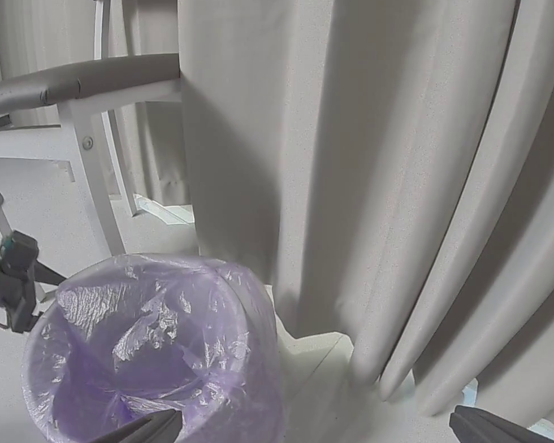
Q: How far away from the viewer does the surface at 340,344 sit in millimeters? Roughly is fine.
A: 508 millimetres
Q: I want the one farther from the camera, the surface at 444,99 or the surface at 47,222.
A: the surface at 47,222
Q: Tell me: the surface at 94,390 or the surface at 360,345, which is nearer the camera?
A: the surface at 94,390
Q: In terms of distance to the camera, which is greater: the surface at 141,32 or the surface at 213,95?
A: the surface at 141,32
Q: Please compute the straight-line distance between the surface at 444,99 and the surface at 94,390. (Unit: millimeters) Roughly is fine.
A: 410 millimetres
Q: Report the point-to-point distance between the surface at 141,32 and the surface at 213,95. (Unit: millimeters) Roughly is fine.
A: 413 millimetres
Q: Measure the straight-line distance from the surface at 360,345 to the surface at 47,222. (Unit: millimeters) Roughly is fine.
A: 993 millimetres
